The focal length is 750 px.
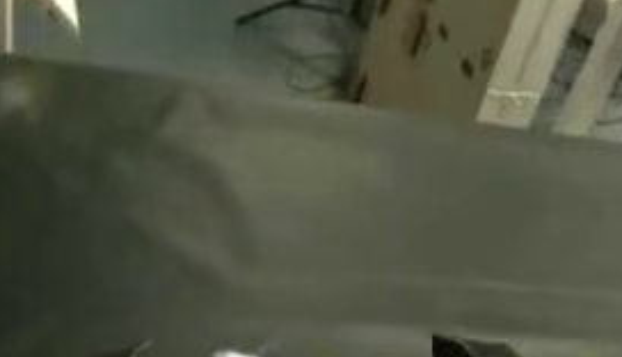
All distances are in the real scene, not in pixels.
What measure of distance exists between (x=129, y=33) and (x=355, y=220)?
1.872 m

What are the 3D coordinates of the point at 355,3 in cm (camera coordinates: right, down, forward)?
(12.9, -51.8, 223.4)

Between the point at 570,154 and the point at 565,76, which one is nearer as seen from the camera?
the point at 570,154

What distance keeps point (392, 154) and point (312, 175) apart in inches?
2.50

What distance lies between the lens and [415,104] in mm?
1635

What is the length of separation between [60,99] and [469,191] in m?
0.253

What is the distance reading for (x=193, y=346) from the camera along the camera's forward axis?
32.2cm

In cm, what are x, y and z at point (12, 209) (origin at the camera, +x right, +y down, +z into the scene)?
(-14.7, 1.5, 36.1)

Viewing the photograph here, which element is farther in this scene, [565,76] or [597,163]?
[565,76]

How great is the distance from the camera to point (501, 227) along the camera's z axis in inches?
17.45

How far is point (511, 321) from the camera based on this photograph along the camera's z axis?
382 millimetres

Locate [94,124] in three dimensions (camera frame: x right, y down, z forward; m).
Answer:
(-0.126, -0.031, 0.429)

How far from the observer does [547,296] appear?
1.328 feet

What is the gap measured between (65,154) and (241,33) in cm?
195.6

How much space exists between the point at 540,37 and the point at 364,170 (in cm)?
94.2

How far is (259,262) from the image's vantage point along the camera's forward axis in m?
0.373

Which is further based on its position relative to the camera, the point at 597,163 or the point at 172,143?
the point at 597,163

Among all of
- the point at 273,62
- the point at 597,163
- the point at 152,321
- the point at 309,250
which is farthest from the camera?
the point at 273,62

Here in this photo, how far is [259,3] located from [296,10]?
0.411ft

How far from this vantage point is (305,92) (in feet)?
6.927

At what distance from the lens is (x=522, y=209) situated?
0.463m

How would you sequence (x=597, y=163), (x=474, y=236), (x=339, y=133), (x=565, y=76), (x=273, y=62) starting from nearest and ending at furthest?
(x=474, y=236) → (x=339, y=133) → (x=597, y=163) → (x=273, y=62) → (x=565, y=76)

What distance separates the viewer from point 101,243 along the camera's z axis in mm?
357
